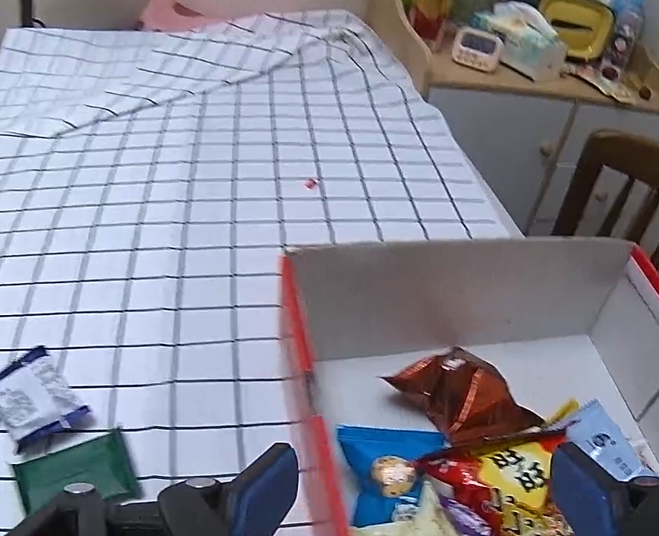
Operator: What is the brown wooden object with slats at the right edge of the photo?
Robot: A chair
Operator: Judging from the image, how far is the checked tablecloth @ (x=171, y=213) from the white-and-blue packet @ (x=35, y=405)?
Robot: roughly 25.7cm
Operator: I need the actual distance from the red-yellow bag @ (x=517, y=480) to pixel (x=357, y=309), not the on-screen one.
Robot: roughly 16.6cm
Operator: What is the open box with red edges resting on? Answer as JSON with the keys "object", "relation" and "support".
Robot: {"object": "open box", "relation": "on", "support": "checked tablecloth"}
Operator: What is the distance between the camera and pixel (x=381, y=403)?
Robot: roughly 40.0cm
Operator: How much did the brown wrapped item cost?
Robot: Can't tell from the photo
